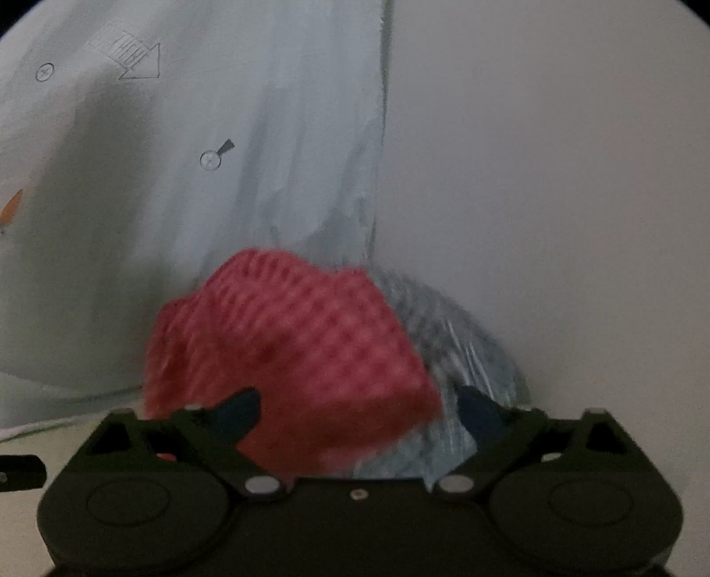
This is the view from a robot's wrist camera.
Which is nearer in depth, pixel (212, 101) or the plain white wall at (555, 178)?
The plain white wall at (555, 178).
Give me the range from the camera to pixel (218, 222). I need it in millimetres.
Around 410 mm.
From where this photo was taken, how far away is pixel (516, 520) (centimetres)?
Around 4.2 cm.
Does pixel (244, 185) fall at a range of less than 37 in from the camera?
Yes.
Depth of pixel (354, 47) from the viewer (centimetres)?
Around 36.5 cm.
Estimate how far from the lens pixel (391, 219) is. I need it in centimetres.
Around 49.7 cm.
